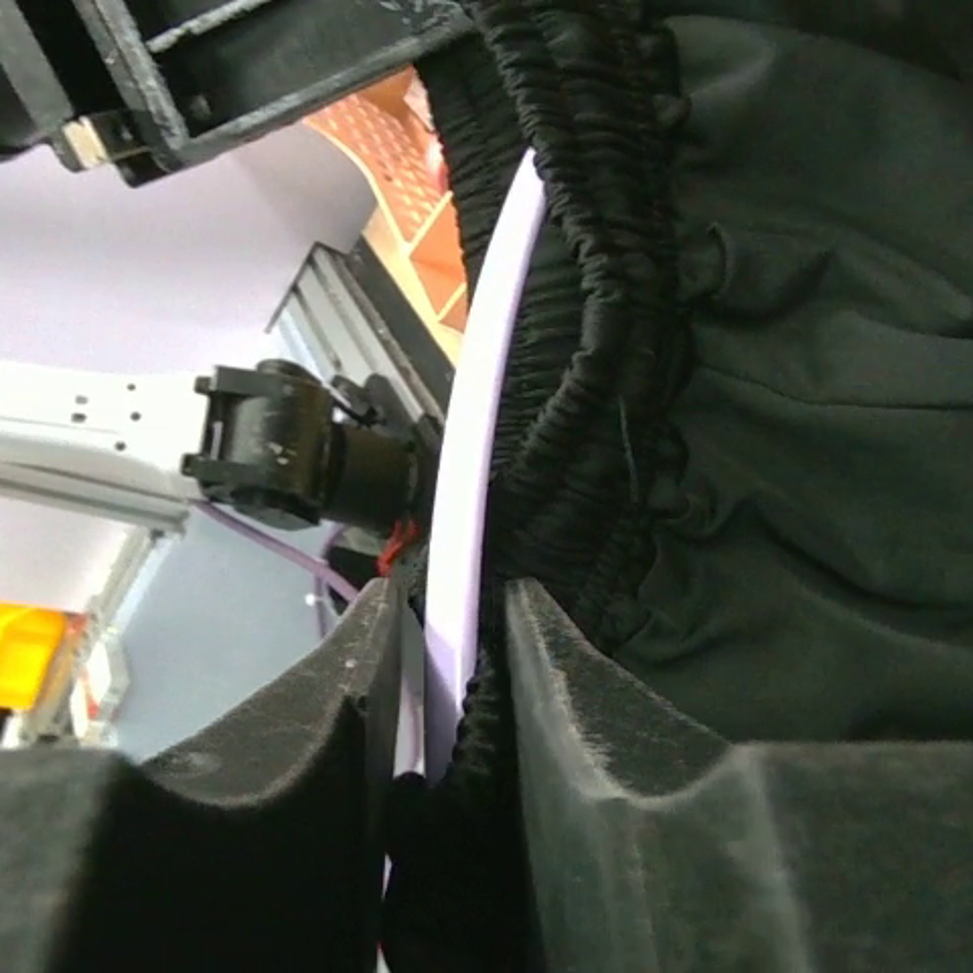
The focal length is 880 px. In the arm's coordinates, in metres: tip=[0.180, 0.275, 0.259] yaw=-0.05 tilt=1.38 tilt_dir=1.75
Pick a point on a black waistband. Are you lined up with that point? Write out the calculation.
Black waistband: pixel (603, 305)
Where the gripper would land if it went straight down: (453, 590)
Gap right in the image ≈ 0.019 m
Gap up in the image ≈ 0.057 m
Image right, in the arm's axes = (cos(yaw), sin(yaw)) = (cos(-0.05), sin(-0.05)) = (0.999, -0.050)
Image up, in the arm's axes = (-sin(yaw), cos(yaw)) = (0.050, 0.999)
Move = gap right * image right + gap up * image up = 0.019 * (0.999, -0.050) + 0.057 * (0.050, 0.999) = (0.022, 0.056) m
Target = tip + move = (0.180, 0.275) + (0.022, 0.056) = (0.202, 0.331) m
Distance to move = sqrt(0.022^2 + 0.056^2) = 0.060 m
Lined up (within 0.02 m)? 0.060 >= 0.02, so no
